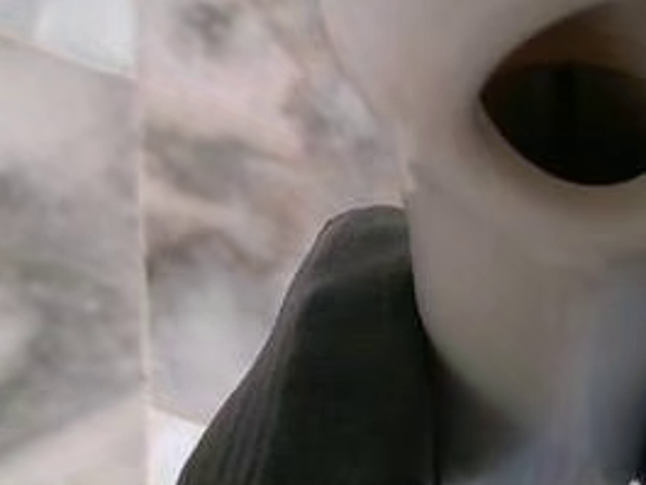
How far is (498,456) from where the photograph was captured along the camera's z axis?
82mm

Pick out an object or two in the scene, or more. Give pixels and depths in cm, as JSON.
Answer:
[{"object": "white broom handle", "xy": [598, 49], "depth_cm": 6.1}]

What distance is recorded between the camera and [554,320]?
66 mm

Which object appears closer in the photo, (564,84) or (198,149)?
(564,84)

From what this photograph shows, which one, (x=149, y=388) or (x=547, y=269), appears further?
(x=149, y=388)

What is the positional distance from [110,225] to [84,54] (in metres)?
0.122

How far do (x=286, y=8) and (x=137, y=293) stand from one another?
9.14 inches

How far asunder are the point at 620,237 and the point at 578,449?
2.7 centimetres

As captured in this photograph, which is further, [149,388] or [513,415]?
[149,388]

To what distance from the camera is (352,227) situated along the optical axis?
0.090 meters

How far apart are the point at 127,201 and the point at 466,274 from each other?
0.684 meters

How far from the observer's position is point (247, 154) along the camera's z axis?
70.2 centimetres

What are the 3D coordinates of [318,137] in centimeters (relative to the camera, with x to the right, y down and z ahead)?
(-0.2, -7.2, 68.5)

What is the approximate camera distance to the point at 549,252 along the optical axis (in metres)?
0.061

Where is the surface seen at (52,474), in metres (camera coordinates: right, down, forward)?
(-0.200, 0.173, 0.792)

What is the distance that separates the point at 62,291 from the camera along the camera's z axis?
0.761 metres

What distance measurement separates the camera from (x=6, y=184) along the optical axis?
0.759 meters

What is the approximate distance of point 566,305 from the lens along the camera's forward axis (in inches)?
2.54
